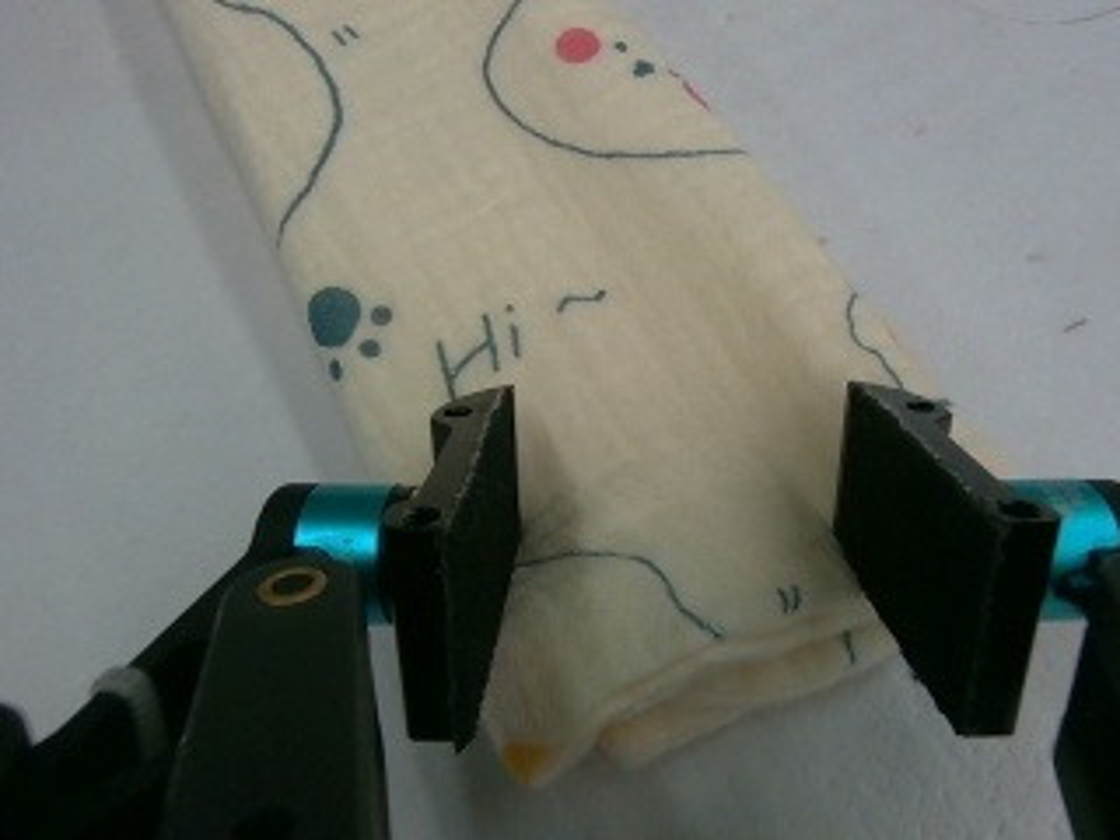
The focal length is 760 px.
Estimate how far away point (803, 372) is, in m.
0.106
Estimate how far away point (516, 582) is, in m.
0.094
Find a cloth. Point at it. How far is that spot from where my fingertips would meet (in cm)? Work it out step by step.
Where the fingertips would meet: pixel (661, 463), depth ~ 11.2 cm
Cloth: pixel (544, 239), depth ~ 12.6 cm
Forward = object depth - fingertip depth = 12.6 - 11.2 = 1.4 cm
Right of the fingertips ~ -1.8 cm
Down from the fingertips ~ -3.6 cm
Total distance = sqrt(forward**2 + right**2 + down**2) = sqrt(1.4**2 + (-1.8)**2 + (-3.6)**2) = 4.3 cm
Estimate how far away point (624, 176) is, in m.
0.133
